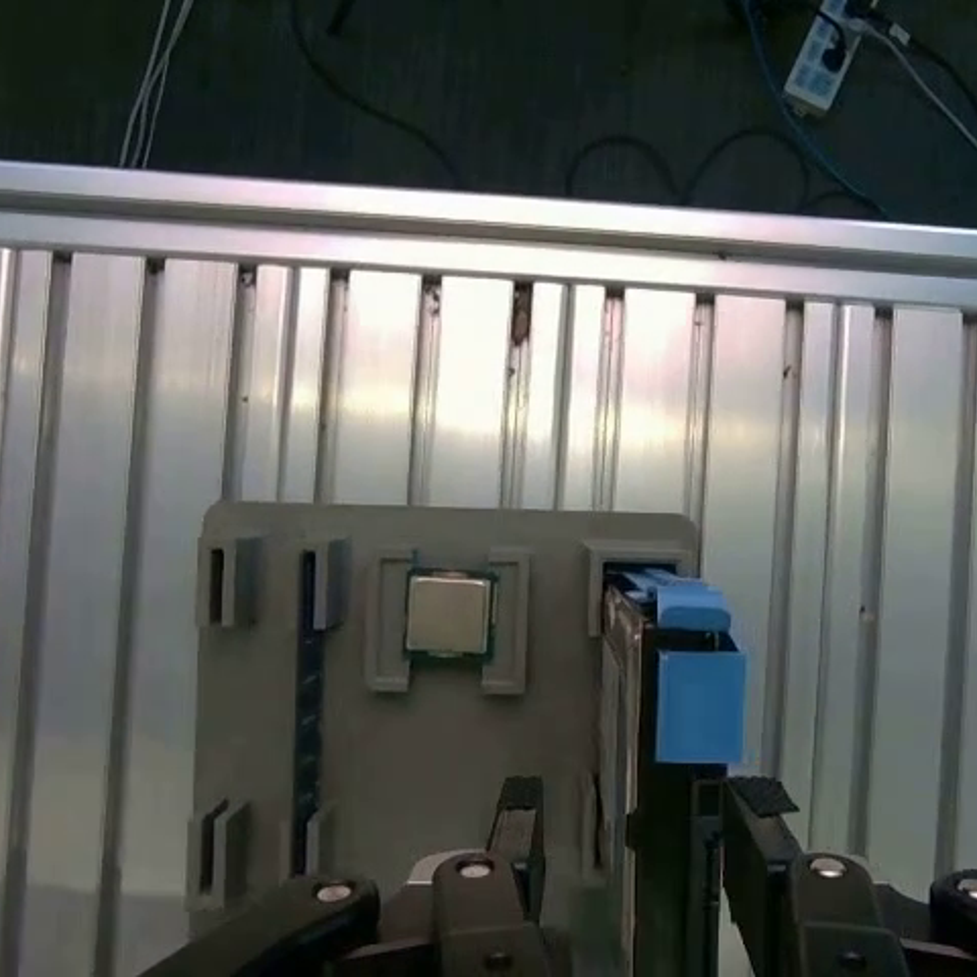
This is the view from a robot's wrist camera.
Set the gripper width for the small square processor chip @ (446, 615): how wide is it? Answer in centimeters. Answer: Just about 3.4 centimeters.
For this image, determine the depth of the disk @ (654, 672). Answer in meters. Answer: Its depth is about 0.191 meters.
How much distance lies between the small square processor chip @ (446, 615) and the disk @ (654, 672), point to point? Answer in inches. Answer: Somewhere around 6.0 inches.
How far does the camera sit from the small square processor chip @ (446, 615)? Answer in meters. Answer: 0.326 meters or so.
